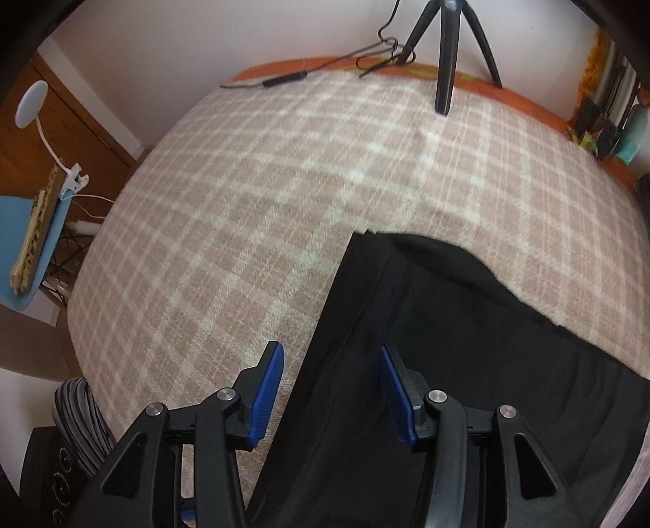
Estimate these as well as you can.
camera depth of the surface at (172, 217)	0.223 metres
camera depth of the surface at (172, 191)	0.240 metres
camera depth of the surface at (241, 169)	0.219 metres
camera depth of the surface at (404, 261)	0.150 metres
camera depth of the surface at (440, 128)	0.189 metres
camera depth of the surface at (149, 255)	0.213 metres
